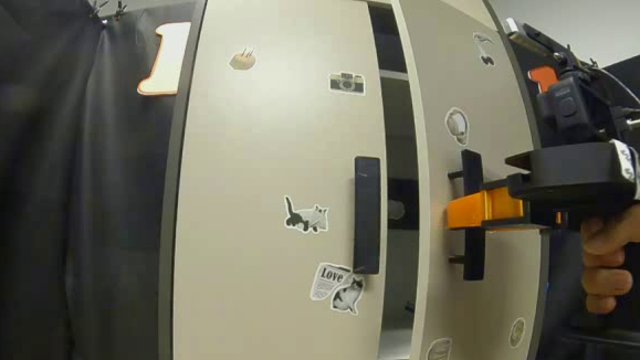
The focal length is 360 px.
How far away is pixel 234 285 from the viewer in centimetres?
35.3

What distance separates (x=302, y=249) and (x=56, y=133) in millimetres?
636

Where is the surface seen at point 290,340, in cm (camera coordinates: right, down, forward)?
(-2.8, 19.8, 34.9)

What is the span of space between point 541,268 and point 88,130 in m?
0.937

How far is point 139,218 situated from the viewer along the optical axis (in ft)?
2.289

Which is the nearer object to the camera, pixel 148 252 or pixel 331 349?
pixel 331 349

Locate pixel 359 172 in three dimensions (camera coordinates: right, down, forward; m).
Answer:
(0.042, -0.009, 0.375)

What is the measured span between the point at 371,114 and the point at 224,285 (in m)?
0.288

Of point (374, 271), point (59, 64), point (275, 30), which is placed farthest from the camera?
point (59, 64)

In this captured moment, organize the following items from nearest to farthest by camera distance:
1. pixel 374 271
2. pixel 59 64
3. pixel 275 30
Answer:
pixel 374 271, pixel 275 30, pixel 59 64

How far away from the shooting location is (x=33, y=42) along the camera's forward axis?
501 millimetres

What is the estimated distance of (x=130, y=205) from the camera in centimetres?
69.7

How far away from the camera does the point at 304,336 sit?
353 millimetres

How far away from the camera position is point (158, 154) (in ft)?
2.409

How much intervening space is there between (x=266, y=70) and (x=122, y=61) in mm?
581

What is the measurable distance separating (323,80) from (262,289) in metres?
0.296

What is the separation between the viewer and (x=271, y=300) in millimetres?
356

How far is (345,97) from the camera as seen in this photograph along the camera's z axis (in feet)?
1.416

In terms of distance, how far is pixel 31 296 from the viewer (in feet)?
1.573

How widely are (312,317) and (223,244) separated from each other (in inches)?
5.27

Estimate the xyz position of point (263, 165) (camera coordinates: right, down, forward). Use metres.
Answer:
(-0.062, -0.020, 0.391)

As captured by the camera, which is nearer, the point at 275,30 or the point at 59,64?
the point at 275,30
